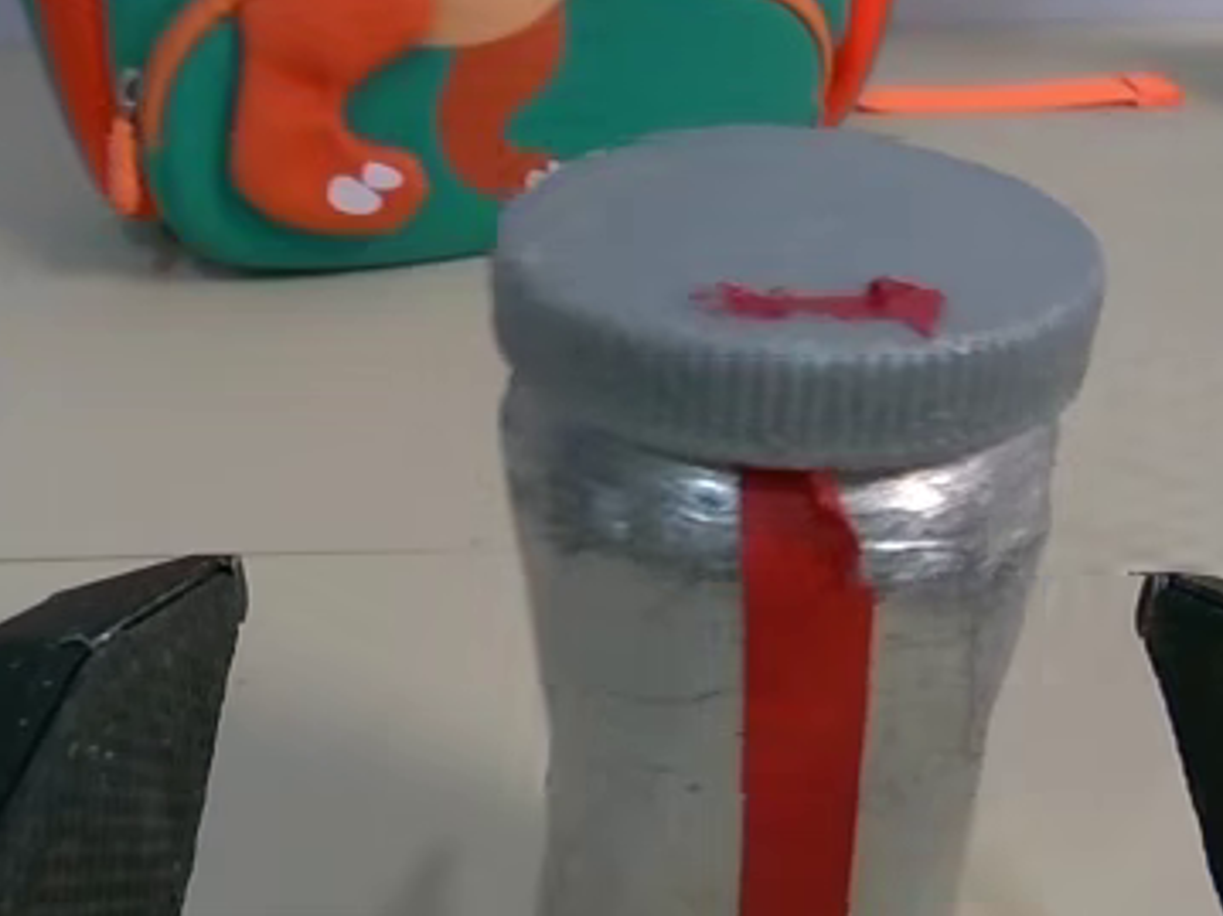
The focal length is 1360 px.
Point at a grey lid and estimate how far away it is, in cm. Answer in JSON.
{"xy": [618, 257], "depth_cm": 9.7}
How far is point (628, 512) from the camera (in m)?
0.09
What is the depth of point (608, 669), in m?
0.10
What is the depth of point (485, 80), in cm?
33.8
